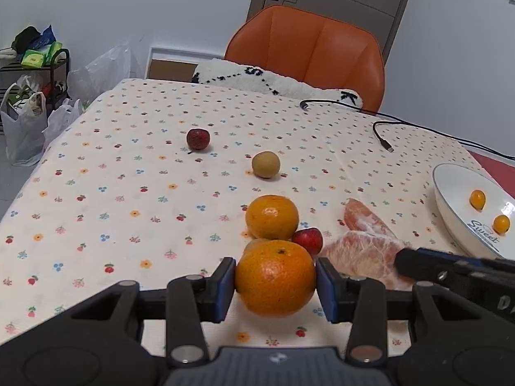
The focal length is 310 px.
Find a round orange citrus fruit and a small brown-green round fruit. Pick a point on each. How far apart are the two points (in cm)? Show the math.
Round orange citrus fruit: at (274, 276), depth ≈ 13.5 cm
Small brown-green round fruit: at (265, 163), depth ≈ 29.1 cm
Gap in the image plane ≈ 6.6 cm
Depth gap = 29.1 - 13.5 = 15.6 cm
Total distance = √(gap in the image plane² + depth gap²) = √(6.6² + 15.6²) = 16.9 cm
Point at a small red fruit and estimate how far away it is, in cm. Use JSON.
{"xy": [197, 137], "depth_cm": 30.1}
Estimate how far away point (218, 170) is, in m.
0.29
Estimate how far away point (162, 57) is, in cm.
143.1
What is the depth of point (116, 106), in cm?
35.0
